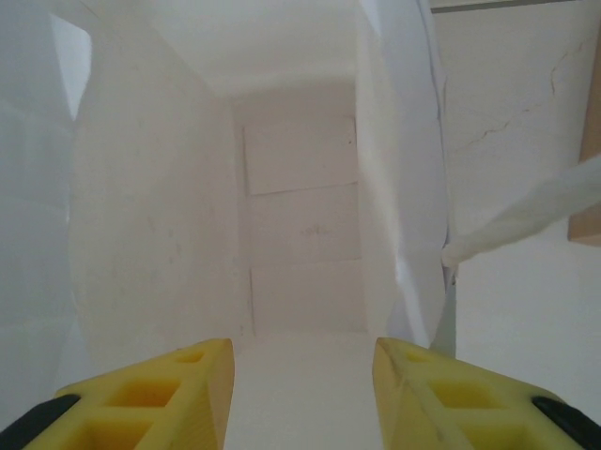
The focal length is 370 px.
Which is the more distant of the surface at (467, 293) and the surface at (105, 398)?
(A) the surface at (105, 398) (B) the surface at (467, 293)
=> (B)
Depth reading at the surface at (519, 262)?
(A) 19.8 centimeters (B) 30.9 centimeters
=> (B)
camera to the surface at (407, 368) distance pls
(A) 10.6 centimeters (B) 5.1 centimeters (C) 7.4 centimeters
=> (C)
